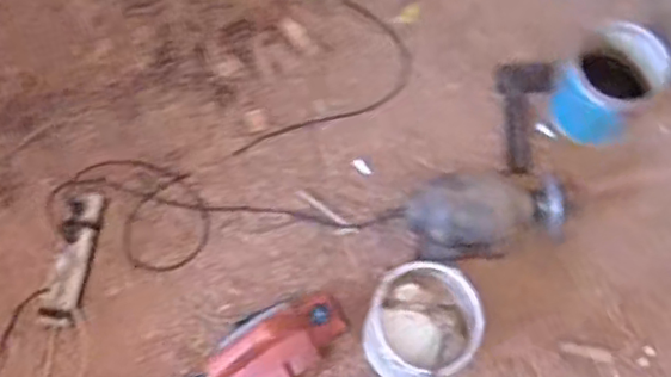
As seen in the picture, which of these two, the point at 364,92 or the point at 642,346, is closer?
the point at 642,346

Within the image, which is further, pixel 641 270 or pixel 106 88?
pixel 106 88

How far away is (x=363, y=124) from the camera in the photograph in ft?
5.298

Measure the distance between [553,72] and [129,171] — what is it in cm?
90.7

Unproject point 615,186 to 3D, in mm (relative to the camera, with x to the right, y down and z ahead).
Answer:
(599, -4, 1558)

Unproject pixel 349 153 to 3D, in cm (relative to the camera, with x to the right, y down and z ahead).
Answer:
(3.1, -7.5, 160.2)

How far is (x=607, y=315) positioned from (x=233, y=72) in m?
0.962

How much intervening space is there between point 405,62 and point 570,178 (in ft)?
1.477

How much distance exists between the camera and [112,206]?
5.027 feet

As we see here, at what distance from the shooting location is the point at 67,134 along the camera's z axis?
167.5 cm

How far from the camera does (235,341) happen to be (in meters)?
1.311

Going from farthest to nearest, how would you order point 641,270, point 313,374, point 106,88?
point 106,88 > point 641,270 > point 313,374

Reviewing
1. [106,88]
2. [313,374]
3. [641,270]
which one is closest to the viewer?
[313,374]

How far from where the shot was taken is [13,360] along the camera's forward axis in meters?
1.437

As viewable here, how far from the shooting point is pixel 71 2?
1.743m

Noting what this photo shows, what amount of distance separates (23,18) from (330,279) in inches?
36.48

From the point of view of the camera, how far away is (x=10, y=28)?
5.634 ft

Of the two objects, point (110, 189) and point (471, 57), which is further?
point (471, 57)

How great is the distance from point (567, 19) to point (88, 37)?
1116 millimetres

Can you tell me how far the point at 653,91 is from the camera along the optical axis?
1.513m

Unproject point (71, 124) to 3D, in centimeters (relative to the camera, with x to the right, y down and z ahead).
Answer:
(-58.1, -14.1, 168.2)

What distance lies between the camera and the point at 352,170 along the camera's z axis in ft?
5.168

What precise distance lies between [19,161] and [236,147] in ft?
1.568
